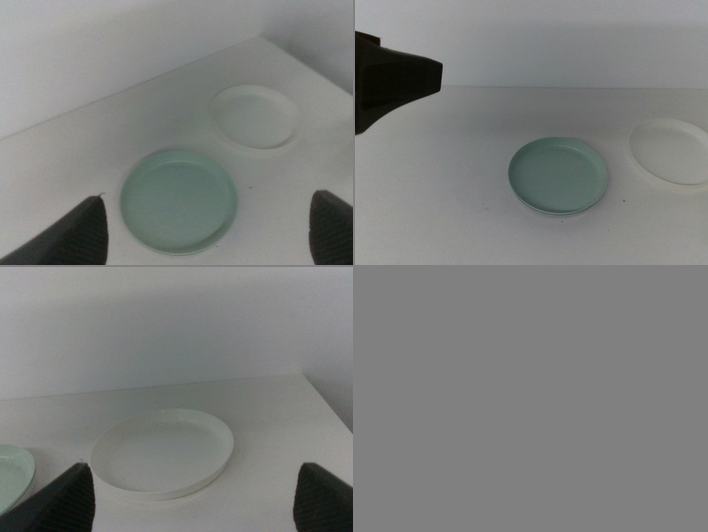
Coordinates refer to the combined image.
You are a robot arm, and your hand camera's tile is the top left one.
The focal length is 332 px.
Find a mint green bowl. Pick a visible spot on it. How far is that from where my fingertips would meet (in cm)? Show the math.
Where the fingertips would meet: at (210, 214), depth ≈ 11.9 cm
Mint green bowl: at (179, 200), depth ≈ 54.6 cm
Forward = object depth − fingertip depth = 54.6 − 11.9 = 42.7 cm
Right of the fingertips ≈ -3.8 cm
Down from the fingertips ≈ 8.0 cm
Distance = √(forward² + right² + down²) = √(42.7² + (-3.8)² + 8.0²) = 43.6 cm
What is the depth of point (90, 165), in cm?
58.4
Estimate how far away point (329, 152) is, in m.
0.641
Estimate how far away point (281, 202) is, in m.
0.558
